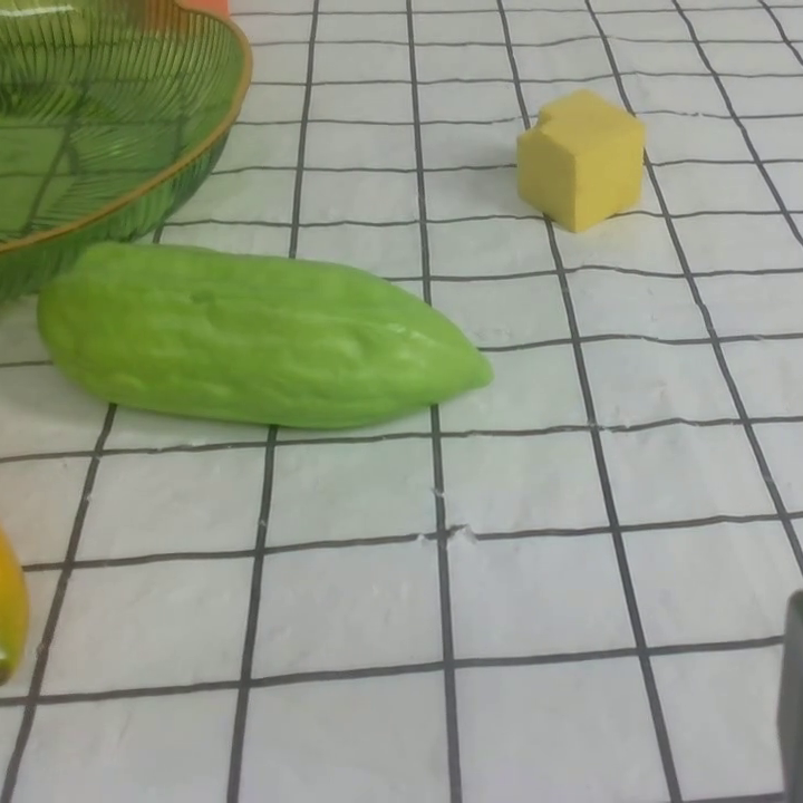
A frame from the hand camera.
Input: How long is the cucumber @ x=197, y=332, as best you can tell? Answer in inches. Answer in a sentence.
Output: Lengthwise, the cucumber @ x=197, y=332 comes in at around 5.2 inches.
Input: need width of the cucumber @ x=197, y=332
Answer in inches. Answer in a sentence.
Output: Measured across, the cucumber @ x=197, y=332 comes to 1.9 inches.
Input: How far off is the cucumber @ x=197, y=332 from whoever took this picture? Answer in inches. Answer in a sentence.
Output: Looking through the camera, the cucumber @ x=197, y=332 is about 11.0 inches away.
